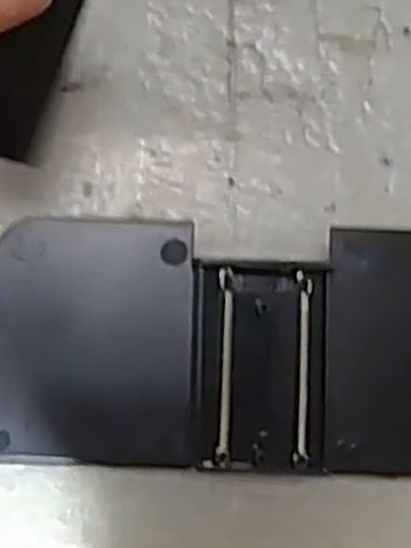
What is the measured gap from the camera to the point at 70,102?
0.914ft

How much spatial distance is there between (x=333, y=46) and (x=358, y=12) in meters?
0.014

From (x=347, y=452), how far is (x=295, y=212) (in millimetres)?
75

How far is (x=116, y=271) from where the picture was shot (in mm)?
255

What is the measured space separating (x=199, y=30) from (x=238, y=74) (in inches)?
0.77

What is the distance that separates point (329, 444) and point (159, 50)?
0.134 metres

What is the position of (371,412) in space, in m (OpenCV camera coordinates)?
(0.048, 0.040, 0.263)

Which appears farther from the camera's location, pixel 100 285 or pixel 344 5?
pixel 344 5

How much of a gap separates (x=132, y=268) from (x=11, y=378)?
0.155ft

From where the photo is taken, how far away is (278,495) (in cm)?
27.4

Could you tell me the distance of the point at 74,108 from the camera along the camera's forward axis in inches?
10.99

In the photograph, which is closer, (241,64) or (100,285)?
(100,285)

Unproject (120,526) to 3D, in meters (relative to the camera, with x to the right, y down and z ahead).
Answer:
(-0.026, 0.076, 0.269)

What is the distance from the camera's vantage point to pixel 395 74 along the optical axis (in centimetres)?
28.9

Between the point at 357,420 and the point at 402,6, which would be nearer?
the point at 357,420

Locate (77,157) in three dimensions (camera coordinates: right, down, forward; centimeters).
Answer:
(-4.1, -3.8, 27.7)

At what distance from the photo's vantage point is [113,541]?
269mm

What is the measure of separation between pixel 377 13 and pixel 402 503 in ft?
0.513

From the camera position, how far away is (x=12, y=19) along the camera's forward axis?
0.668ft

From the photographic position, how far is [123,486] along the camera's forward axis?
27.0cm

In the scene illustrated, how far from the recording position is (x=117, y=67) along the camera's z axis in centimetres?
27.9
